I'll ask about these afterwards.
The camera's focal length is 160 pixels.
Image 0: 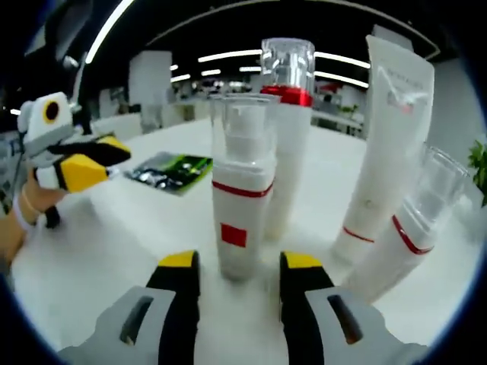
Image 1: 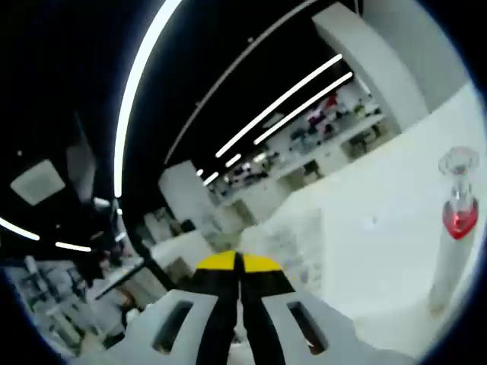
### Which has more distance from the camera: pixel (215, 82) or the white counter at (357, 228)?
Pixel (215, 82).

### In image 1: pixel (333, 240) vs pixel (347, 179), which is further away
Pixel (347, 179).

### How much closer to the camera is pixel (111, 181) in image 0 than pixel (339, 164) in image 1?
160.4 centimetres.

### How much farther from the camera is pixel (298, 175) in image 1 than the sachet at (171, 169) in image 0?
254.2 centimetres.

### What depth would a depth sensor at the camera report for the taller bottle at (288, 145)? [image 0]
9.9 centimetres.

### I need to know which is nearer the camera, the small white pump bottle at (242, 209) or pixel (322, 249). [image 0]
The small white pump bottle at (242, 209).

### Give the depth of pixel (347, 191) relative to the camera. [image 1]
48.2 centimetres.

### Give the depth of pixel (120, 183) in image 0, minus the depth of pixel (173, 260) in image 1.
-132.9 centimetres.

